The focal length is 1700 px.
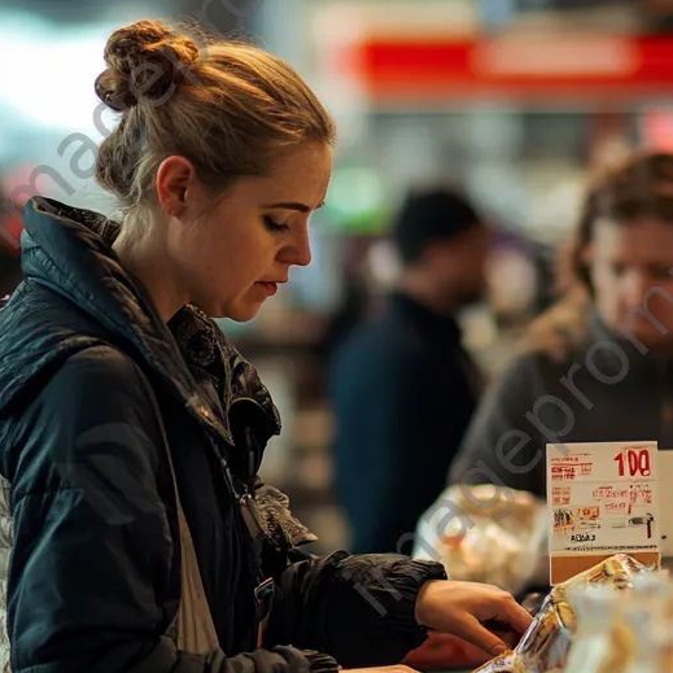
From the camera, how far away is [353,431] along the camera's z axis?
15.9 feet

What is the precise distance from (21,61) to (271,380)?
12.0 feet

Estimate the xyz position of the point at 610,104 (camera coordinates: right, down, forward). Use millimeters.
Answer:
(1788, -1518, 11270)

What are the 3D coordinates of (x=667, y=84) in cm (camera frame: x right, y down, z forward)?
(215, -164, 1125)

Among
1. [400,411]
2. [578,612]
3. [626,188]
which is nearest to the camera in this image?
[578,612]

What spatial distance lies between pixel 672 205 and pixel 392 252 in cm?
176

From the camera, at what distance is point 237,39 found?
2.29 meters

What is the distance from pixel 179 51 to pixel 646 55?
9.57 meters

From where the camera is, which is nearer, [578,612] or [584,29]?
[578,612]

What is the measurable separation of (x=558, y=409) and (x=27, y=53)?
9.41 meters

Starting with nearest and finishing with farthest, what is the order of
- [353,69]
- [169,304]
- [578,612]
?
[578,612]
[169,304]
[353,69]

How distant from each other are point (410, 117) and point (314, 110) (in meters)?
9.43

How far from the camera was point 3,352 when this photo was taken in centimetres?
192

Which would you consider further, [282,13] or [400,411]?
[282,13]

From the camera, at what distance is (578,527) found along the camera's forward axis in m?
2.35

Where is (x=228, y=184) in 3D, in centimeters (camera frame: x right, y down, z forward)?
(-13, -18, 204)

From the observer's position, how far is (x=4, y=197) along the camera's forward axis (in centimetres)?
1088

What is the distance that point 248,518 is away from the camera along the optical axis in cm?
209

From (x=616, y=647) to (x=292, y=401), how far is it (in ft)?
27.4

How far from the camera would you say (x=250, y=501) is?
7.09 feet

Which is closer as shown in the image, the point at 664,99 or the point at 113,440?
the point at 113,440

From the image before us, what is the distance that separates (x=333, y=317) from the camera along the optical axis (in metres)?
10.0

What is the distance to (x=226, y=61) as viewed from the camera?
2.08 meters
